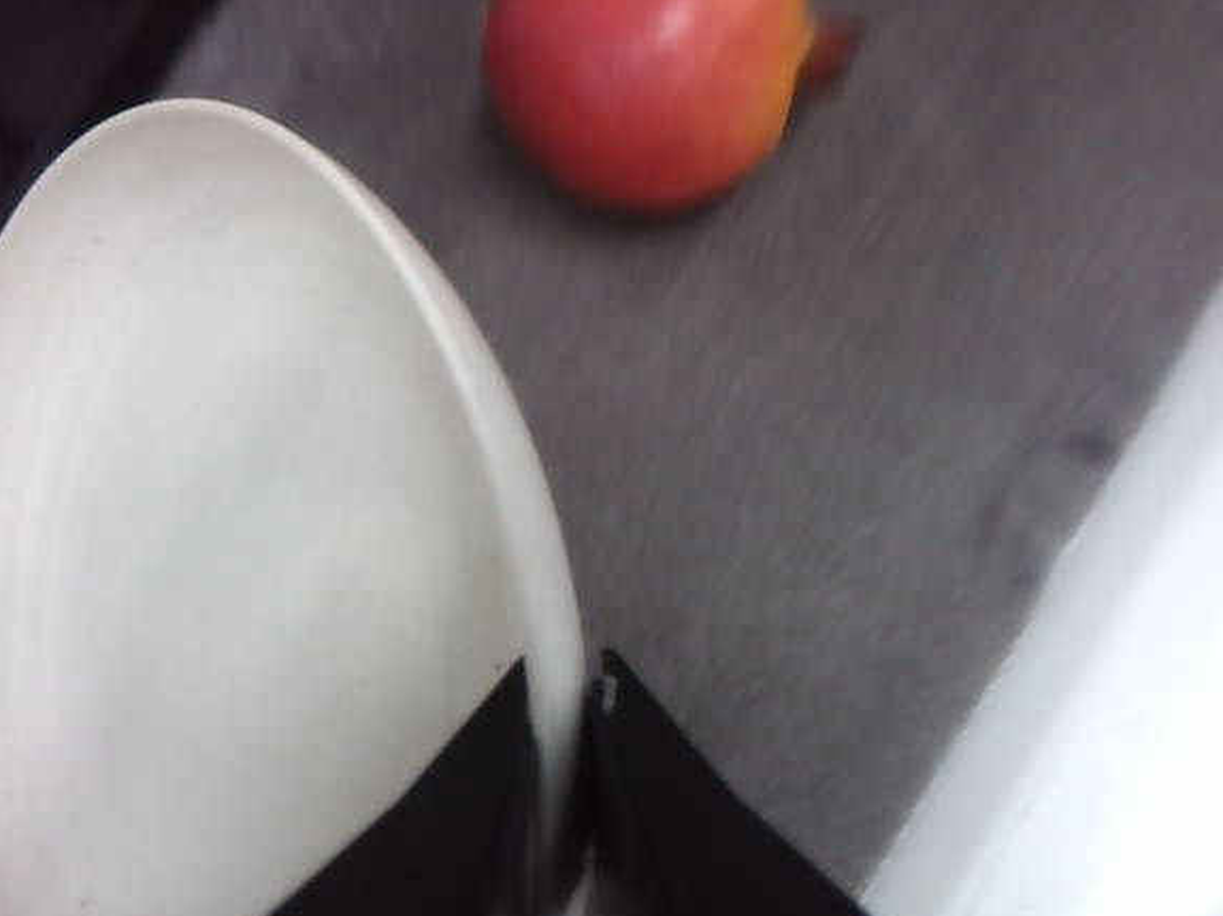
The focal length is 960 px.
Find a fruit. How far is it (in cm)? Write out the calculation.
Pixel: (648, 64)
Edge pixels: (486, 77), (823, 77)
Size in pixels = 823 - 486 = 337 px
Physical size: about 8.3 cm
Distance = focal length * physical size / size in pixels = 960 * 8.3 / 337 = 23.6 cm
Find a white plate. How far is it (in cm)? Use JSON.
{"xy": [239, 550], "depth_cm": 18.7}
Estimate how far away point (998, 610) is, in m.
0.228
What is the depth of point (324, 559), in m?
0.168
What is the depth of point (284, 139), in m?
0.156
